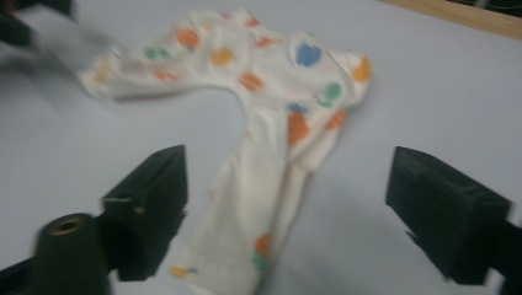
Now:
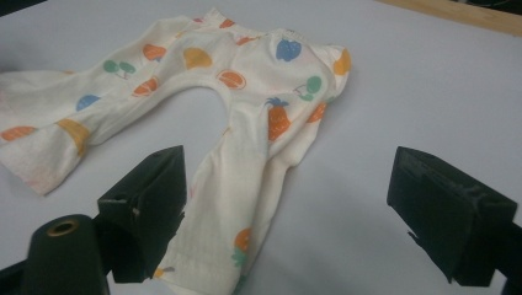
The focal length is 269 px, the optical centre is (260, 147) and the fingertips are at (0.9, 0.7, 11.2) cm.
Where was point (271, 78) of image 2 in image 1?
[291, 82]
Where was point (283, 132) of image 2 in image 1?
[302, 138]
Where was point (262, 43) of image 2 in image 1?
[283, 47]
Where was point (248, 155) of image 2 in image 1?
[267, 160]
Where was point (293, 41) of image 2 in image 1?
[313, 46]
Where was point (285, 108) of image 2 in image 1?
[304, 115]
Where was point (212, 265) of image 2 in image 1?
[233, 267]
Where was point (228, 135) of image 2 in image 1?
[248, 140]
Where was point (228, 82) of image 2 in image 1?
[248, 85]
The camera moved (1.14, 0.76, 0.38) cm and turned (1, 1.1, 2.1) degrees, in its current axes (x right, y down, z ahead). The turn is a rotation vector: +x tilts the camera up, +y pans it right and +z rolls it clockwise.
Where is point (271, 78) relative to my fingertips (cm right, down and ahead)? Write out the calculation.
In image 1: (291, 82)
Lens distortion: small
Without the rotation = (291, 82) rotated by (-1, -1.1, -2.1) degrees = (283, 86)
Disparity in x = 283 - 271 = 12 px
Pixels from centre = 283 - 260 = 23 px
Depth = (focal length · move right - pixels from centre · move ahead) / disparity = (269 · 1.14 - 23 · 0.38) / 12 = (306.66 - 8.74) / 12 = 297.92 / 12 = 24.8 cm
Right of the camera = (x - centre x) · depth / focal length = (271 - 260) · 24.8 / 269 = 1.0 cm
Down from the camera = (y - centre y) · depth / focal length = (78 - 147) · 24.8 / 269 = -6.4 cm
Offset = (right, down, depth) - fingertips = (1.0, -6.4, 24.8) - (0.9, 0.7, 11.2) = (0.1, -7.1, 13.6) cm
Between the fingers? no
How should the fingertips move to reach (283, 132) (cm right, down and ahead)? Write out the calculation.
In image 1: (302, 138)
Lens distortion: small
Without the rotation = (302, 138) rotated by (-1, -1.1, -2.1) degrees = (296, 141)
Disparity in x = 296 - 283 = 13 px
Pixels from centre = 296 - 260 = 36 px
Depth = (focal length · move right - pixels from centre · move ahead) / disparity = (269 · 1.14 - 36 · 0.38) / 13 = (306.66 - 13.68) / 13 = 292.98 / 13 = 22.5 cm
Right of the camera = (x - centre x) · depth / focal length = (283 - 260) · 22.5 / 269 = 1.9 cm
Down from the camera = (y - centre y) · depth / focal length = (132 - 147) · 22.5 / 269 = -1.3 cm
Offset = (right, down, depth) - fingertips = (1.9, -1.3, 22.5) - (0.9, 0.7, 11.2) = (1.0, -2.0, 11.3) cm
Between the fingers? no
